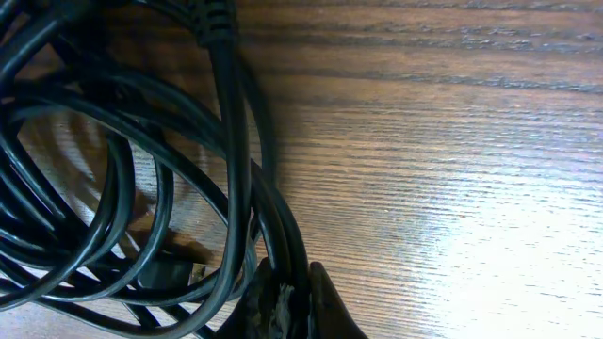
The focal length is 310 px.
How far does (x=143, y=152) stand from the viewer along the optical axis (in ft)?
0.404

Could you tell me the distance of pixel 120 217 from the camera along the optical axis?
11.6 centimetres

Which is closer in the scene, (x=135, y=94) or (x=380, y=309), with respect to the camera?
(x=135, y=94)

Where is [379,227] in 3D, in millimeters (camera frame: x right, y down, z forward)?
(30, 22, 115)

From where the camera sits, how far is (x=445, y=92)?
95 millimetres

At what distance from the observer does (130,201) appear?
0.383 ft

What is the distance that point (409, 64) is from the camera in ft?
0.309

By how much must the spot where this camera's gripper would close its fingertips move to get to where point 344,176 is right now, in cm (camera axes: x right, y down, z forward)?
(1.7, -3.2, 1.6)

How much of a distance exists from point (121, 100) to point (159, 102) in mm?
12

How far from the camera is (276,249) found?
0.263ft

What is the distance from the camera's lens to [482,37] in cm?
8.8

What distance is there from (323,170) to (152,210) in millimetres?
79

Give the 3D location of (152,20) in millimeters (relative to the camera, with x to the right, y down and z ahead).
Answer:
(-51, -52, 106)

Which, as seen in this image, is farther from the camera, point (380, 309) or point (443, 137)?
point (380, 309)

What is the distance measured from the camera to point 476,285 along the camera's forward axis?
116 millimetres

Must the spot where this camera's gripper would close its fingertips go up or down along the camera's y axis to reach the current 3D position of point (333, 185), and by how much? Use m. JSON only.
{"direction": "up", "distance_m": 0.028}

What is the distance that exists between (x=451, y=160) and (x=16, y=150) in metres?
0.162

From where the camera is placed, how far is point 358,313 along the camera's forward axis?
131 mm

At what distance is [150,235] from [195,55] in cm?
7.2

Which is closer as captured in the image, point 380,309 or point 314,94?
point 314,94

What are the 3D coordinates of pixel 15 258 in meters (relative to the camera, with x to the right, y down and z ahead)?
(-0.116, 0.037, 0.124)

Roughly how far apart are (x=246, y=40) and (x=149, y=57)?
38 millimetres

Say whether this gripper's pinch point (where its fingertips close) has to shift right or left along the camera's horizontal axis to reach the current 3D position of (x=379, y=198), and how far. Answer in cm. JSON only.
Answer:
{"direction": "right", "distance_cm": 2.9}

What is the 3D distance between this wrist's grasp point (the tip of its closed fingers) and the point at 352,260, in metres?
0.036

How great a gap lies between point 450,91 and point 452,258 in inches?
2.42
